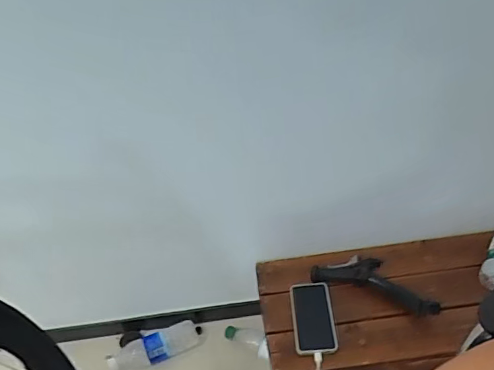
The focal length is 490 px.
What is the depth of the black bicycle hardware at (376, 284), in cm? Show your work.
Edges: (312, 267), (441, 308)
True size across the view ≈ 29.0 cm
Size in pixels = √((441 − 312)² + (308 − 267)²) = 135 px
Distance from the camera = focal length × true size ÷ size in pixels = 490 × 29.0 ÷ 135 = 105.3 cm
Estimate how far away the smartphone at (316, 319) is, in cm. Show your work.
Edges: (308, 283), (317, 352)
True size across the view ≈ 14.3 cm
Size in pixels = √((317 − 308)² + (352 − 283)²) = 70 px
Distance from the camera = focal length × true size ÷ size in pixels = 490 × 14.3 ÷ 70 = 100.1 cm
